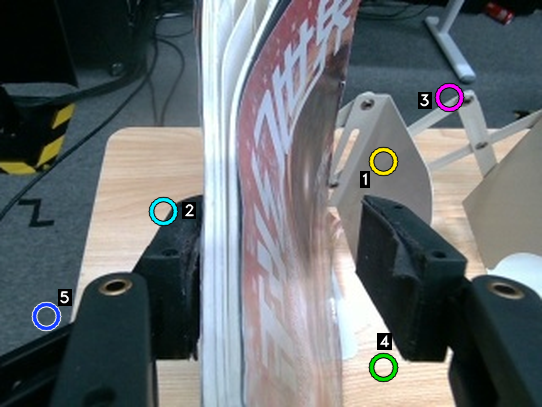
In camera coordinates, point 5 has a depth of 87.2 cm.
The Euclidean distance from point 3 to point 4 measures 155.1 cm.
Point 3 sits 158.3 cm from the camera.
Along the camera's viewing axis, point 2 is 36.1 cm out.
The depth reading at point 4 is 30.3 cm.
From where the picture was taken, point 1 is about 27.1 cm away.
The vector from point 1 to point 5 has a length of 92.7 cm.
